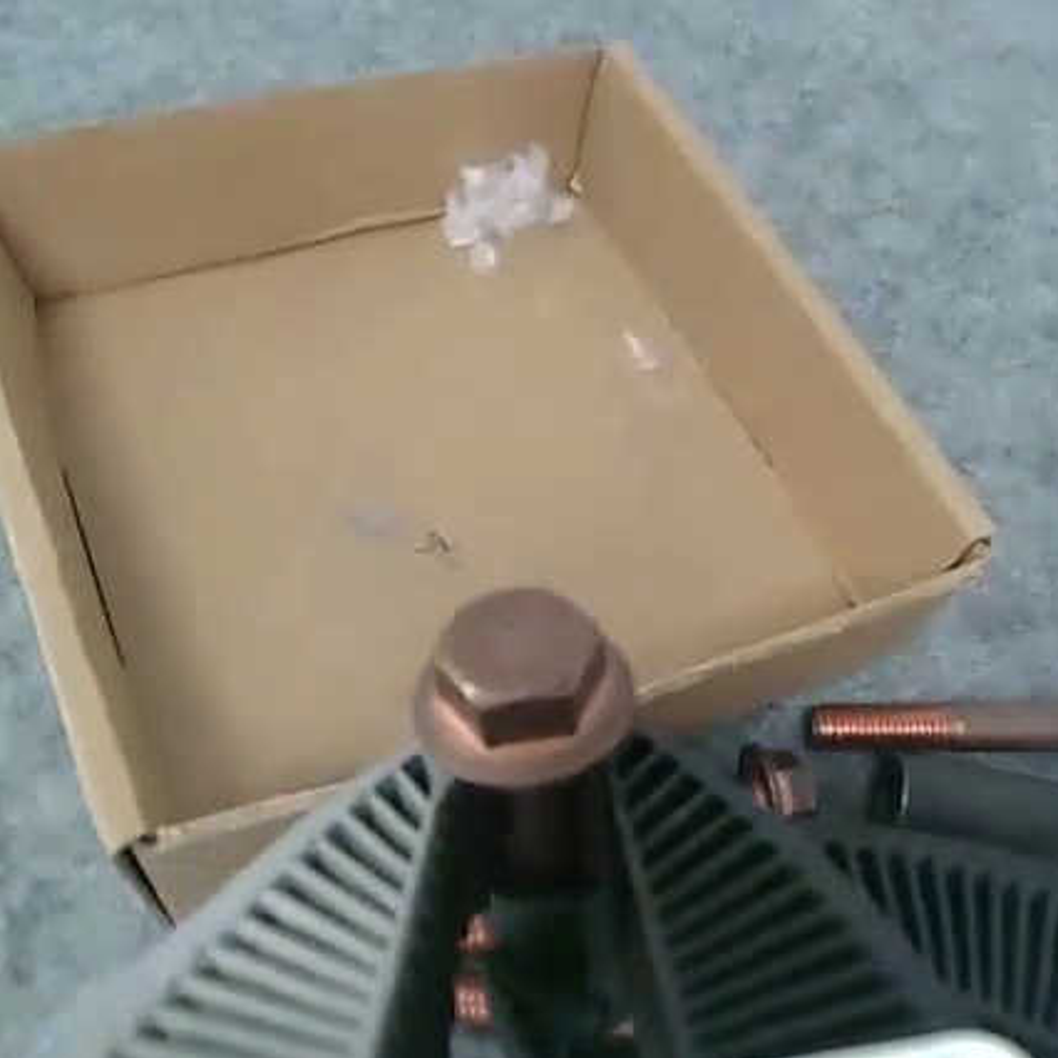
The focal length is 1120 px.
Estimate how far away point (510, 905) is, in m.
0.125
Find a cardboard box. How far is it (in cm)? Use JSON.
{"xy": [276, 433], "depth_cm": 24.1}
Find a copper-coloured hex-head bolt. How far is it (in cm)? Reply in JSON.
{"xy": [525, 689], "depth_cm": 10.1}
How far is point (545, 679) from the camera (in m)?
0.102
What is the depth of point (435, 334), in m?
0.262
